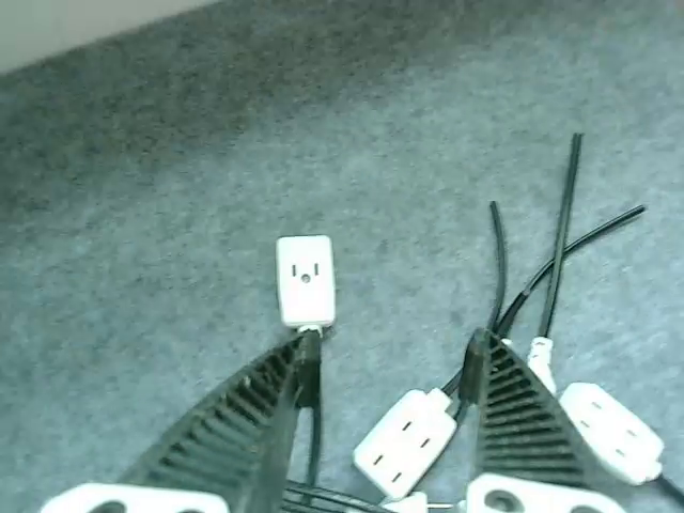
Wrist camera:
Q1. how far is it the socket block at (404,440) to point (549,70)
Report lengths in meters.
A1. They're about 0.299 m apart.

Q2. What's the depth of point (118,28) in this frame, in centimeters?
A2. Looks like 35.4 cm.

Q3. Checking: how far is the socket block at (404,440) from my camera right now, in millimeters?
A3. Estimated at 261 mm.

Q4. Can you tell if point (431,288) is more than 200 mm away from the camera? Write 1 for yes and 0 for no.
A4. 1

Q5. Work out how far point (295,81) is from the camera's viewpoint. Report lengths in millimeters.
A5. It's 354 mm away.

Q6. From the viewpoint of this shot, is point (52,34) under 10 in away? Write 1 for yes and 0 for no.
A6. 0

